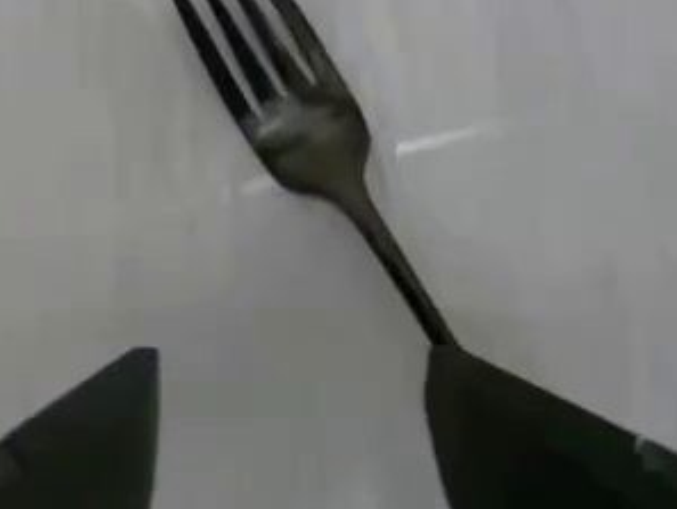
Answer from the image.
Prompt: what depth is the spot at pixel (664, 133) at
Give it in mm. Answer in JSON.
Response: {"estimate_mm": 178}

Prompt: How far away does the spot at pixel (219, 103) sit from the point where this was shot? Give it in mm. Answer in JSON.
Response: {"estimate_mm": 170}

Prompt: I want to know how far the spot at pixel (217, 279) is from the camera. Give it in mm. Answer in JSON.
Response: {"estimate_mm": 169}

Prompt: What's the as-the-crow-flies distance from the spot at pixel (664, 133) to the spot at pixel (219, 103)? Give it in mm. Answer in JSON.
Response: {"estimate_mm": 101}

Prompt: Can you estimate how far the spot at pixel (272, 163) is from the spot at pixel (258, 300)? Give it in mm. Answer in JSON.
Response: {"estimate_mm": 31}

Prompt: Tell me the distance between the camera and the spot at pixel (472, 85). Give it in mm. Answer in JSON.
Response: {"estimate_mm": 175}

